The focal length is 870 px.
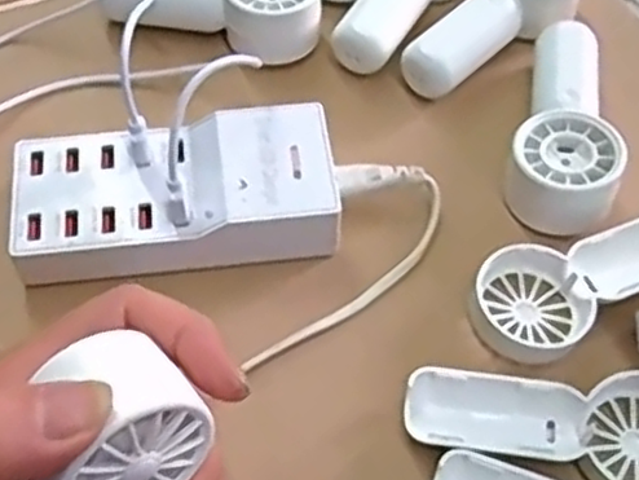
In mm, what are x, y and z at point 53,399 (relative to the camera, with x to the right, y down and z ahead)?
(-66, 40, 215)

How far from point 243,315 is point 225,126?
0.08 metres

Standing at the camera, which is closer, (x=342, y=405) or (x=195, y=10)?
(x=342, y=405)

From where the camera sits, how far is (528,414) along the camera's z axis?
33.9cm

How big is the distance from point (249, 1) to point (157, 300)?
8.20 inches

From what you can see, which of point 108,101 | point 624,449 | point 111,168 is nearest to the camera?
point 624,449

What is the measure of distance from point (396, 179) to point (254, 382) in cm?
11.1

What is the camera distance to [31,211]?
355 mm

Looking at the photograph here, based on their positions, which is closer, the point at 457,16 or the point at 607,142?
the point at 607,142

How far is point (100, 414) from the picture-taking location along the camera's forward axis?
0.707ft

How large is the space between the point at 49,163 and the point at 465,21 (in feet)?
0.68

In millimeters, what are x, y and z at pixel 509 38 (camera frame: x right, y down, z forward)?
(94, -100, 433)

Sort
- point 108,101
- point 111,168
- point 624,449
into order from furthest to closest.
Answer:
point 108,101 → point 111,168 → point 624,449

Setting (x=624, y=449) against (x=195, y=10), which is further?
(x=195, y=10)

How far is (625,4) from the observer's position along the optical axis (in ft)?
1.54

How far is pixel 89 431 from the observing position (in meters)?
0.21

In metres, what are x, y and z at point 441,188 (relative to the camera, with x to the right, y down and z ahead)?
(0.055, -0.023, 0.393)

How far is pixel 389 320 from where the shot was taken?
0.36 m

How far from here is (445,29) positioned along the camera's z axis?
421 mm

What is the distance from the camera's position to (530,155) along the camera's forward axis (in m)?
0.38

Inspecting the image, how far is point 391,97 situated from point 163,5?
120mm

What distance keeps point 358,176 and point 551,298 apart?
3.84 inches

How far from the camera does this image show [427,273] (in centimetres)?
37.3
